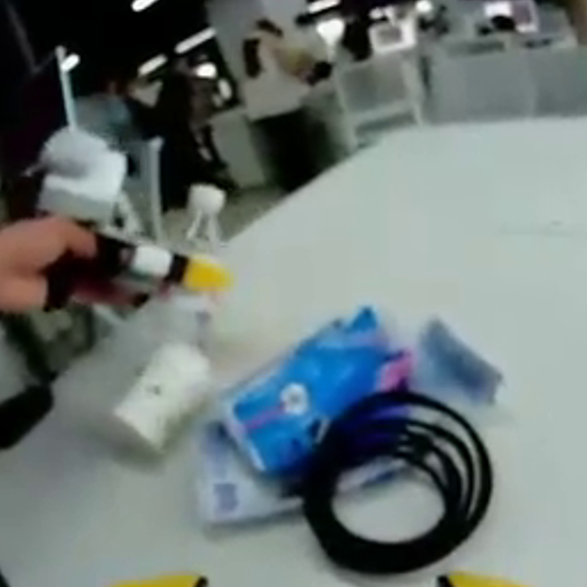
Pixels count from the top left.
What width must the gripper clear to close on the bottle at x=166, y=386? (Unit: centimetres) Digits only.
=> 5.3
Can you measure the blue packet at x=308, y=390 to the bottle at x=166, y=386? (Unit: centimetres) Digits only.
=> 11.0
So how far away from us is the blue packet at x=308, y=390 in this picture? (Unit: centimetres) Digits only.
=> 34.2
